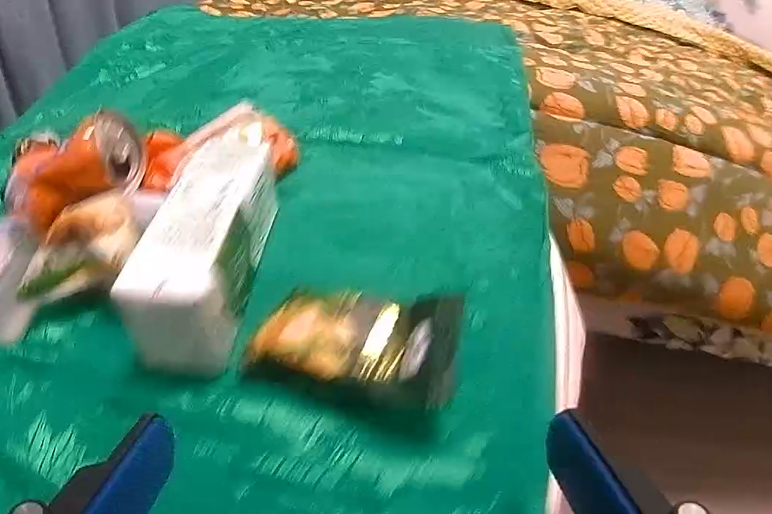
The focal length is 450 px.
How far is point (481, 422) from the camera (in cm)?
15.3
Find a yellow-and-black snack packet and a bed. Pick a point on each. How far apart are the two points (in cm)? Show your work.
Yellow-and-black snack packet: at (357, 345), depth ≈ 16.4 cm
Bed: at (724, 141), depth ≈ 36.2 cm
Gap in the image plane ≈ 45.8 cm
Depth gap = 36.2 − 16.4 = 19.8 cm
Distance = √(gap in the image plane² + depth gap²) = √(45.8² + 19.8²) = 49.9 cm
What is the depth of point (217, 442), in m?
0.15
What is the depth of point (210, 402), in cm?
16.8
